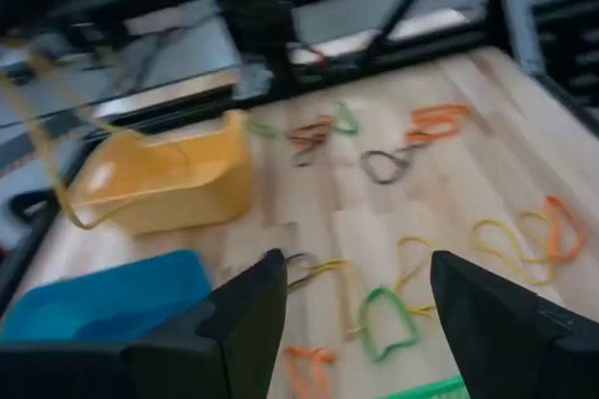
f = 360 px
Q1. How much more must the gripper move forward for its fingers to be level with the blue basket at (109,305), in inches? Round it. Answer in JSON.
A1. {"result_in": 9}

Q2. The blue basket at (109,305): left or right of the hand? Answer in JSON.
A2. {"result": "left"}

